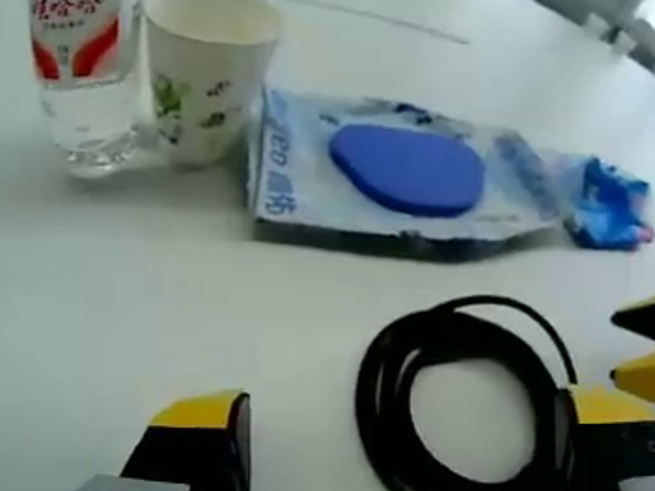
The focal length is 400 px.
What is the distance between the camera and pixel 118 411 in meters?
0.131

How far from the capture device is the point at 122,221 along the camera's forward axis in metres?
0.179

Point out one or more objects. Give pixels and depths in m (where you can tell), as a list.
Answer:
- tissue pack (609, 198): 0.291 m
- pouch (390, 163): 0.236 m
- cup (208, 75): 0.159 m
- bottle (92, 6): 0.114 m
- cable (461, 406)

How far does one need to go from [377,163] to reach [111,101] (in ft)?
0.508

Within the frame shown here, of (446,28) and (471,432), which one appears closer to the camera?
(471,432)

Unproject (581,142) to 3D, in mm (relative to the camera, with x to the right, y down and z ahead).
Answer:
(289, -118, 376)

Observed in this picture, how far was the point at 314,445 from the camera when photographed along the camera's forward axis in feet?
0.475

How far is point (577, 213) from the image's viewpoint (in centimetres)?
26.1

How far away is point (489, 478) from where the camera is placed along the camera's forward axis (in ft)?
0.483

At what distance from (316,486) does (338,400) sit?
0.039 metres

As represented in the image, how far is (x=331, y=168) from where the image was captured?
0.228 meters

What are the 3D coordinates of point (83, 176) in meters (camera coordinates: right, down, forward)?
(-0.137, -0.035, 0.186)

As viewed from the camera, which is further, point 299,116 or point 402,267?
point 299,116

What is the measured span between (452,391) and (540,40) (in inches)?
28.37

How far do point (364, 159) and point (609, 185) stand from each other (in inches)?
9.30

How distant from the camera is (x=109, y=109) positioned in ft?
0.525

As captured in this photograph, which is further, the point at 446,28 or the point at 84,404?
the point at 446,28

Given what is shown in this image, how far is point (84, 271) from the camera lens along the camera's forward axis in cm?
15.9
